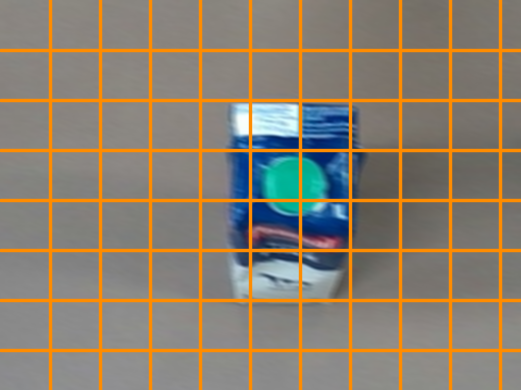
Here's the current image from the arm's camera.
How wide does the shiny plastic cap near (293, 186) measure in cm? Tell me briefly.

The estimated width of the shiny plastic cap near (293, 186) is 3.5 centimeters.

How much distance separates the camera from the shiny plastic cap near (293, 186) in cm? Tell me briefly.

The camera sees the shiny plastic cap near (293, 186) at a depth of 39.6 centimeters.

